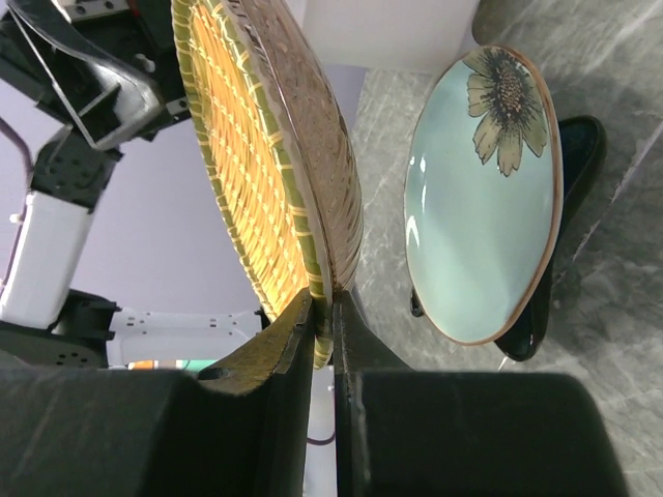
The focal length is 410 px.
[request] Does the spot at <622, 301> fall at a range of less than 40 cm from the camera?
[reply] yes
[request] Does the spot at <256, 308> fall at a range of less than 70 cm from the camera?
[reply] no
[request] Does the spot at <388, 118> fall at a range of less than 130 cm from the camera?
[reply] yes
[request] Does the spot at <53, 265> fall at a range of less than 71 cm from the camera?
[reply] yes
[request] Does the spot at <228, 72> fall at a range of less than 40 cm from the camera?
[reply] yes
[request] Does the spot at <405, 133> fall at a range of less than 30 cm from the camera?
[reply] no
